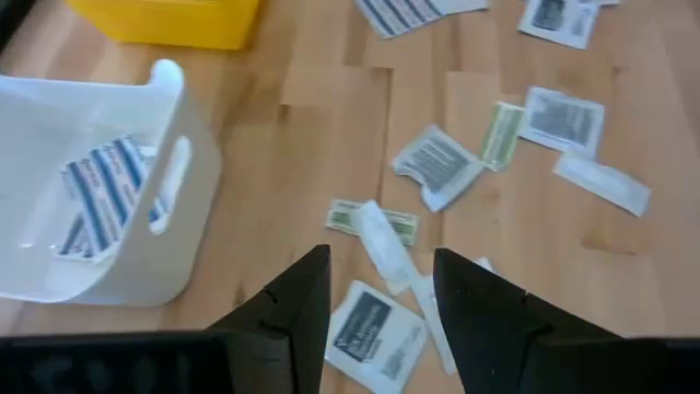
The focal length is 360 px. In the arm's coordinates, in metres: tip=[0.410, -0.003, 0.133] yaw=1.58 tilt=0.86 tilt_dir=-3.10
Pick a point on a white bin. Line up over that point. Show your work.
White bin: pixel (66, 197)
Where the gripper would land: (377, 327)
Offset right in the image: about -0.224 m
Offset up in the image: about 0.089 m
Image right, in the arm's axes = (cos(yaw), sin(yaw)) = (cos(1.58), sin(1.58)) = (-0.009, 1.000)
Image up, in the arm's axes = (-sin(yaw), cos(yaw)) = (-1.000, -0.009)
Move = offset right * image right + offset up * image up = -0.224 * (-0.009, 1.000) + 0.089 * (-1.000, -0.009) = (-0.087, -0.225) m
Target = tip + move = (0.410, -0.003) + (-0.087, -0.225) = (0.323, -0.228) m
Length of the move = sqrt((-0.087)^2 + (-0.225)^2) = 0.241 m
Already lined up (within 0.02 m)? 0.241 >= 0.02, so no
